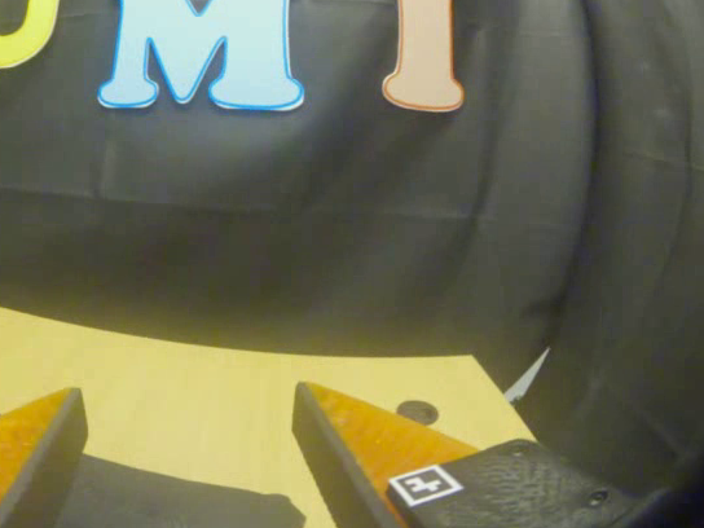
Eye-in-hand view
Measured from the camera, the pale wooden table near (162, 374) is 48 centimetres away.
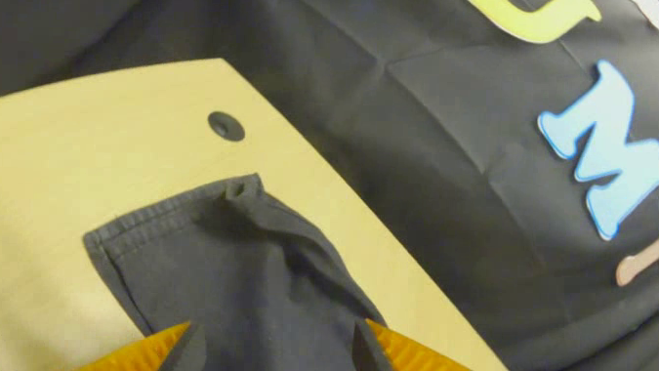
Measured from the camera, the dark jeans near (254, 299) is 26 centimetres away.
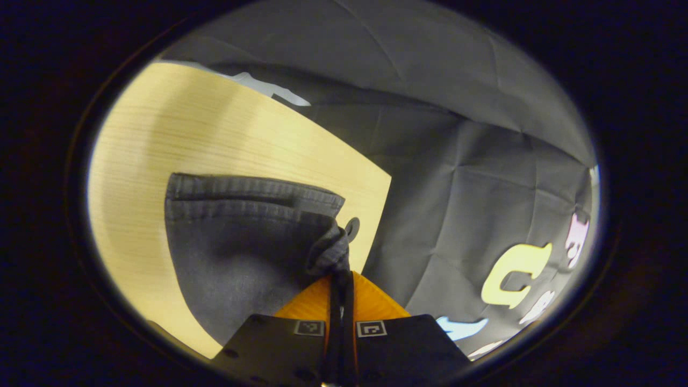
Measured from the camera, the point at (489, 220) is 49 centimetres away.
